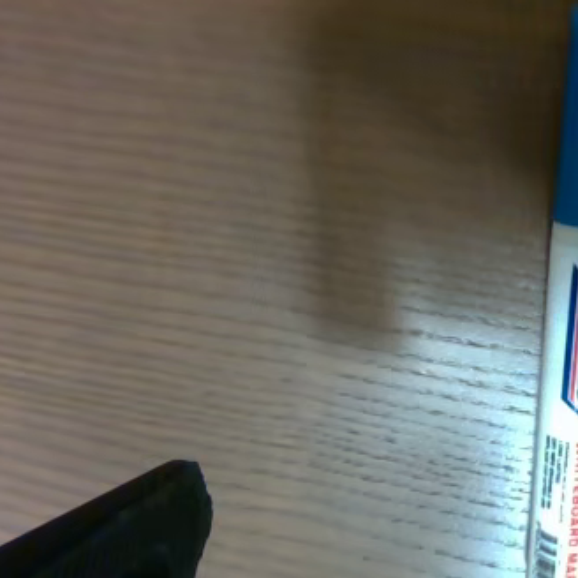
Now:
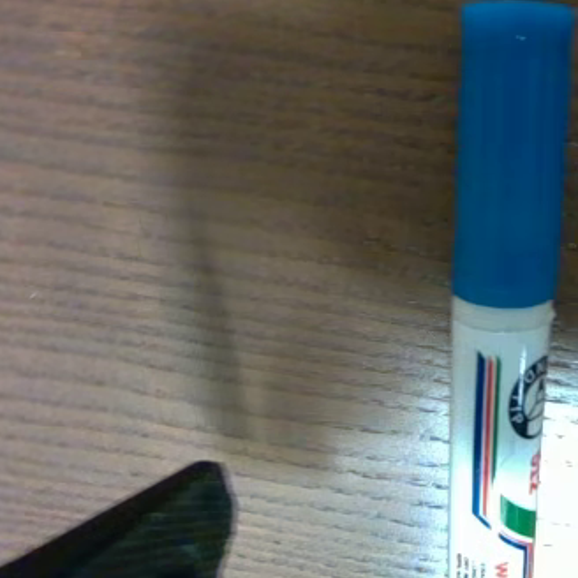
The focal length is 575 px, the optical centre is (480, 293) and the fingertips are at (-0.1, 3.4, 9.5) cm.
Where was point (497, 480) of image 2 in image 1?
out of view
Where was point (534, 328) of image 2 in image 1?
out of view
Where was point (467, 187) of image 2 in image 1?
[571, 140]
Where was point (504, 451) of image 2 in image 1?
out of view
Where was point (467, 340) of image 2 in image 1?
[565, 255]
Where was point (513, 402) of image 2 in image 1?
out of view
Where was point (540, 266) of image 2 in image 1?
out of view
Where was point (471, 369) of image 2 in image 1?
[567, 277]
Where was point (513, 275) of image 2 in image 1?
out of view
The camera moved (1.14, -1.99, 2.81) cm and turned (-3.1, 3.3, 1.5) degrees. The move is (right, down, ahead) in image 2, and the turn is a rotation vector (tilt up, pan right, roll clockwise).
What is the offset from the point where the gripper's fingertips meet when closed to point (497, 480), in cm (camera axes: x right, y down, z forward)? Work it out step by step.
Match in image 1: out of view, so can't triangulate
Depth ≈ 8.7 cm
Right of the camera = (x - centre x) * depth / focal length = (497 - 480) * 8.7 / 575 = 0.3 cm
Down from the camera = (y - centre y) * depth / focal length = (480 - 293) * 8.7 / 575 = 2.8 cm
Offset = (right, down, depth) - fingertips = (0.3, 2.8, 8.7) - (-0.1, 3.4, 9.5) = (0.4, -0.6, -0.8) cm
Between the fingers? yes
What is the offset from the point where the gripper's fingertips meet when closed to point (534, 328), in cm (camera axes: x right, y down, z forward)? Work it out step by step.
Match in image 1: out of view, so can't triangulate
Depth ≈ 7.9 cm
Right of the camera = (x - centre x) * depth / focal length = (534 - 480) * 7.9 / 575 = 0.7 cm
Down from the camera = (y - centre y) * depth / focal length = (328 - 293) * 7.9 / 575 = 0.5 cm
Offset = (right, down, depth) - fingertips = (0.7, 0.5, 7.9) - (-0.1, 3.4, 9.5) = (0.8, -2.9, -1.6) cm
Between the fingers? no
